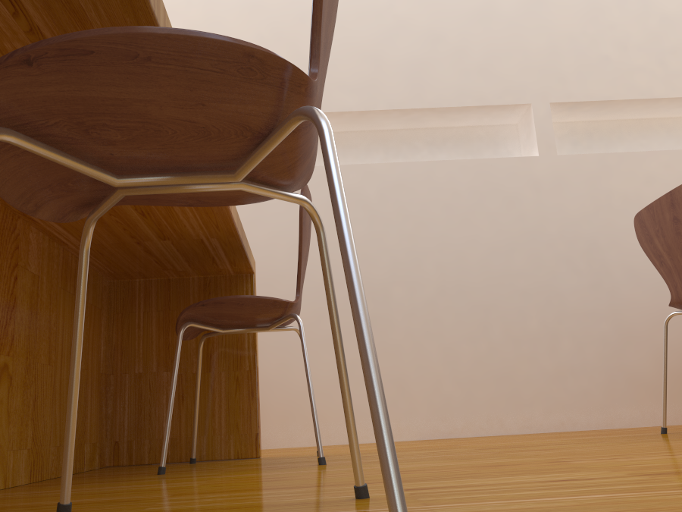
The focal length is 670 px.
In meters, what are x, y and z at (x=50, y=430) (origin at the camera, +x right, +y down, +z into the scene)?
(-0.67, 0.40, 1.55)

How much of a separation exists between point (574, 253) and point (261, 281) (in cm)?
137

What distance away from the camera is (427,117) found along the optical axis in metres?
3.20

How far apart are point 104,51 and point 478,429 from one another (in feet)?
8.26

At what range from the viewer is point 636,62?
3204 millimetres

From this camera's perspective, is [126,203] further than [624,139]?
No

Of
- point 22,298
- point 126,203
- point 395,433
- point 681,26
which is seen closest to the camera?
point 126,203

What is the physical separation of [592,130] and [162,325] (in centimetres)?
236

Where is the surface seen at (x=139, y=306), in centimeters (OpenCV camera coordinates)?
(-62, 16, 206)

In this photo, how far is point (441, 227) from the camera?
297 centimetres

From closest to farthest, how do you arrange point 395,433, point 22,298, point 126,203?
1. point 126,203
2. point 22,298
3. point 395,433

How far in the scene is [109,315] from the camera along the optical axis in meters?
2.05

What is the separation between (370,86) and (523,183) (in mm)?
827

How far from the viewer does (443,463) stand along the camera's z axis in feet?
4.35

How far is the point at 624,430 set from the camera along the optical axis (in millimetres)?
2554

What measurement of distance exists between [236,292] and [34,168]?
1445mm

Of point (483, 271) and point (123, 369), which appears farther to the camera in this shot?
point (483, 271)

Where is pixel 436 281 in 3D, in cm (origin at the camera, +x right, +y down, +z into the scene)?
(41, 11, 291)

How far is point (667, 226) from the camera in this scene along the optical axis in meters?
2.01

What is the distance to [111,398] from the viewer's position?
6.54 ft

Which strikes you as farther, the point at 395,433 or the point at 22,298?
the point at 395,433

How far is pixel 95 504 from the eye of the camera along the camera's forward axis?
0.91m

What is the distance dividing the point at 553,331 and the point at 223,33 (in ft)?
6.61
